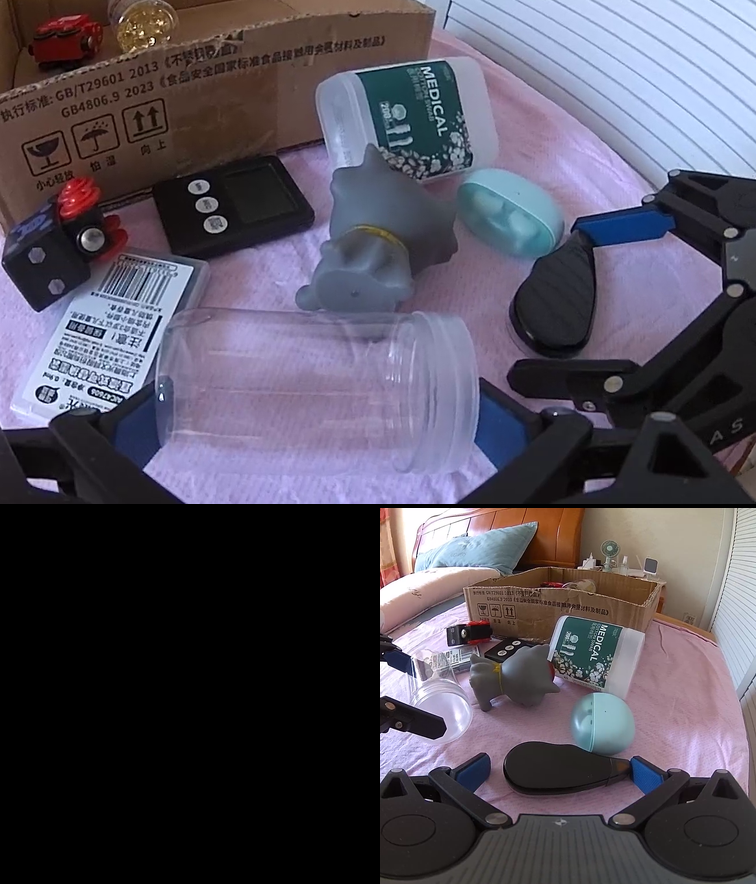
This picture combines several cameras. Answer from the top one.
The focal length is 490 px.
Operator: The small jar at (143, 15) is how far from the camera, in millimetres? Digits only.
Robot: 296
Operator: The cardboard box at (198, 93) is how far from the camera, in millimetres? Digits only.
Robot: 210
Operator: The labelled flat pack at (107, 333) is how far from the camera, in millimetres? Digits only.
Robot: 174
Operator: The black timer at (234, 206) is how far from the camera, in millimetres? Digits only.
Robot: 227
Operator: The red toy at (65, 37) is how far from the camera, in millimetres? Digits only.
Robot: 284
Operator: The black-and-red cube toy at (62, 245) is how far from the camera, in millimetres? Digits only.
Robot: 170
